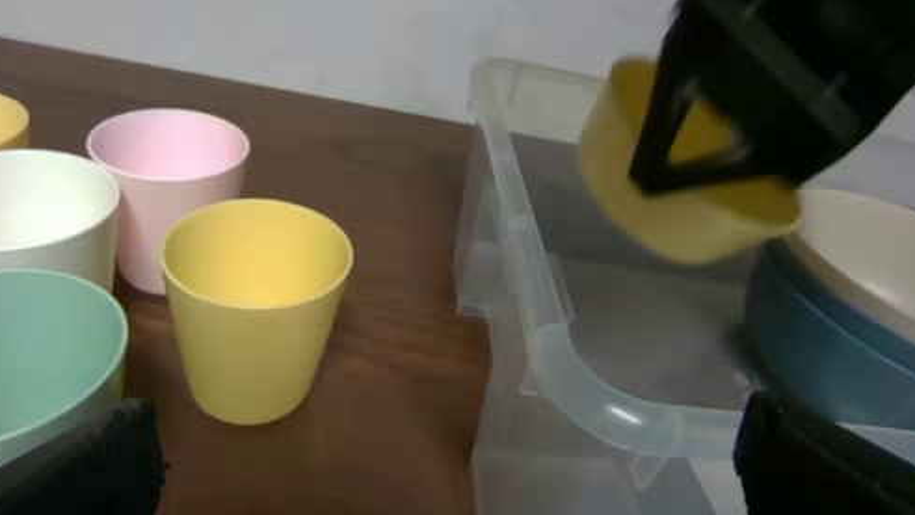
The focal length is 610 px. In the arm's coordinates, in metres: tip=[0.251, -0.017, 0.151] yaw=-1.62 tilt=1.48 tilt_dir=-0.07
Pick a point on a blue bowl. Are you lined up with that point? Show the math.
Blue bowl: pixel (835, 372)
Going straight down, the gripper lands: below the image
Error right in the image ≈ 0.241 m
Error up in the image ≈ 0.164 m
Image right, in the arm's axes = (cos(yaw), sin(yaw)) = (cos(-1.62), sin(-1.62)) = (-0.049, -0.999)
Image up, in the arm's axes = (-sin(yaw), cos(yaw)) = (0.999, -0.049)
Move = error right × image right + error up × image up = 0.241 × (-0.049, -0.999) + 0.164 × (0.999, -0.049) = (0.152, -0.249) m
New position = tip + move = (0.251, -0.017) + (0.152, -0.249) = (0.403, -0.266) m
Length of the move = √(0.152² + (-0.249)²) = 0.292 m
Lined up (within 0.02 m)? 0.292 ≥ 0.02, so no
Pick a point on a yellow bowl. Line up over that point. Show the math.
Yellow bowl: pixel (696, 224)
Going straight down, the gripper lands: below the image
Error right in the image ≈ 0.121 m
Error up in the image ≈ 0.156 m
Image right, in the arm's axes = (cos(yaw), sin(yaw)) = (cos(-1.62), sin(-1.62)) = (-0.049, -0.999)
Image up, in the arm's axes = (-sin(yaw), cos(yaw)) = (0.999, -0.049)
Move = error right × image right + error up × image up = 0.121 × (-0.049, -0.999) + 0.156 × (0.999, -0.049) = (0.150, -0.129) m
New position = tip + move = (0.251, -0.017) + (0.150, -0.129) = (0.401, -0.146) m
Length of the move = √(0.150² + (-0.129)²) = 0.198 m
Lined up already (within 0.02 m)? 0.198 ≥ 0.02, so no
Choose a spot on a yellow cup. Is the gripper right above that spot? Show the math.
Yellow cup: pixel (257, 257)
Going straight down, the gripper lands: below the image
Error right in the image ≈ -0.065 m
Error up in the image ≈ 0.174 m
Image right, in the arm's axes = (cos(yaw), sin(yaw)) = (cos(-1.62), sin(-1.62)) = (-0.049, -0.999)
Image up, in the arm's axes = (-sin(yaw), cos(yaw)) = (0.999, -0.049)
Move = error right × image right + error up × image up = -0.065 × (-0.049, -0.999) + 0.174 × (0.999, -0.049) = (0.177, 0.056) m
New position = tip + move = (0.251, -0.017) + (0.177, 0.056) = (0.428, 0.039) m
Length of the move = √(0.177² + 0.056²) = 0.186 m
Lined up (within 0.02 m)? 0.186 ≥ 0.02, so no
